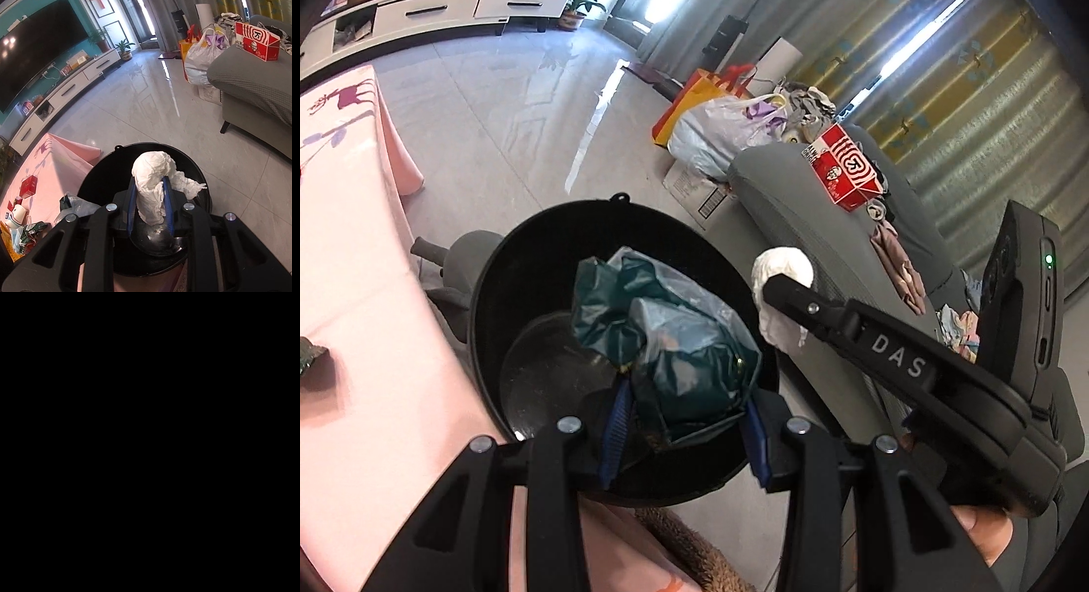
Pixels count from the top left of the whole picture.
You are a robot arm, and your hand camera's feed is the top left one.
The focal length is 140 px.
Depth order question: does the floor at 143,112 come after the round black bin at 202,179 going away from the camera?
yep
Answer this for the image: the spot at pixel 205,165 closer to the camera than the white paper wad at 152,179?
nope
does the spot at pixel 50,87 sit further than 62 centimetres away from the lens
yep
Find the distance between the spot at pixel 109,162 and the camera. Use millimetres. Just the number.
266
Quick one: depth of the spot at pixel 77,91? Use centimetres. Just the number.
165.7
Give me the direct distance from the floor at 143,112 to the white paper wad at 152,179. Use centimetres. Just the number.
95.4
